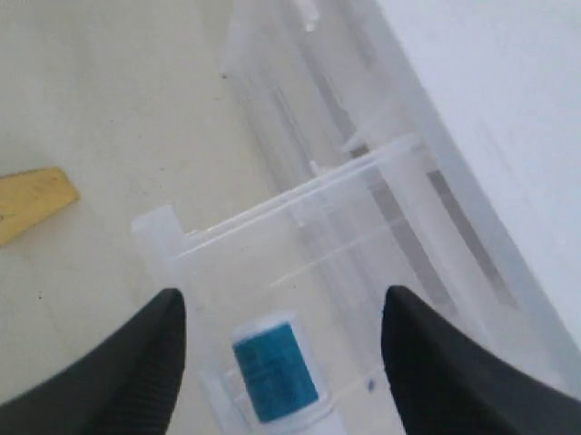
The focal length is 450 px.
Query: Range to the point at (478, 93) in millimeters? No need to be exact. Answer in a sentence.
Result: The point at (478, 93) sits about 218mm away.
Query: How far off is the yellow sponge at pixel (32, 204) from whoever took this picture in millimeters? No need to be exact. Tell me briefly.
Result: Roughly 353mm from the viewpoint.
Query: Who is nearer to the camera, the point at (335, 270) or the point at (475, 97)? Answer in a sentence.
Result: The point at (475, 97) is nearer.
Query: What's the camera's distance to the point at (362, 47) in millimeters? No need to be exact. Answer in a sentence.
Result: Its depth is about 245mm.
